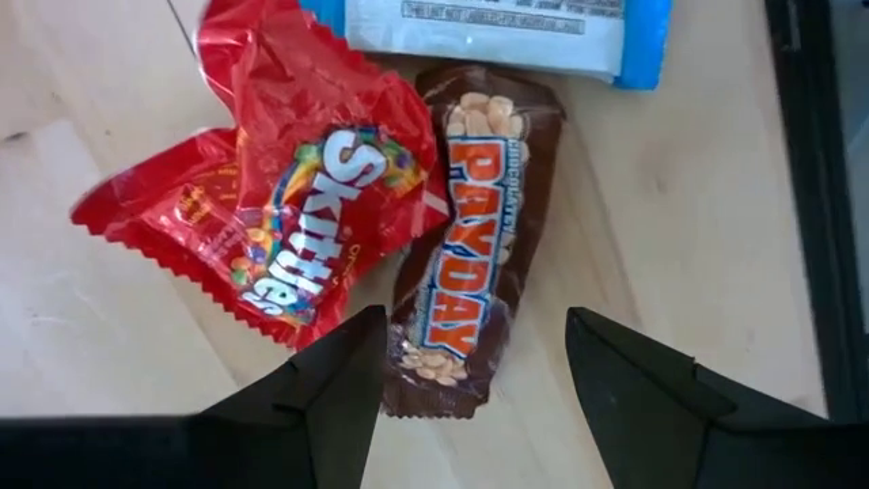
(1) Which image direction, left or right, takes a centred tool toward the red pack?
Solution: left
(2) If a push sent the brown bar sliding away from the red pack, which direction would it head from the camera's viewpoint, left or right?
Solution: right
